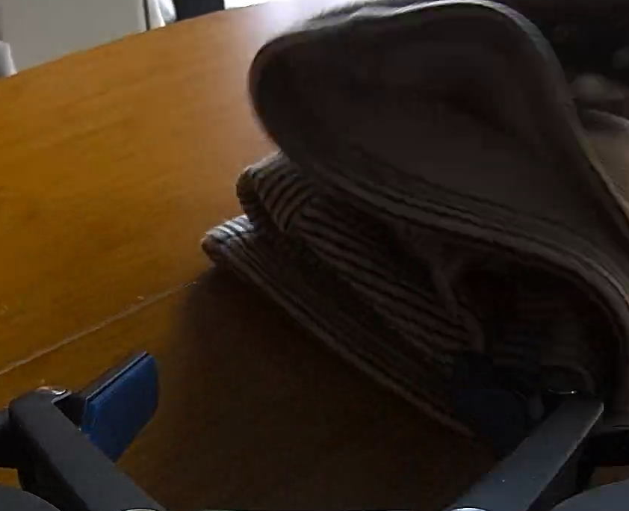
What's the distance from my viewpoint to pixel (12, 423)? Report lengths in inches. 3 inches
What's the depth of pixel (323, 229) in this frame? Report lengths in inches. 6 inches
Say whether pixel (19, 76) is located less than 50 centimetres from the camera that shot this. yep
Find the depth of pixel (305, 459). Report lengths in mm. 157 millimetres
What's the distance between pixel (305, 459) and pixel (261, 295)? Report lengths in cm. 7 centimetres
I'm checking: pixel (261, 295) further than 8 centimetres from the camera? yep
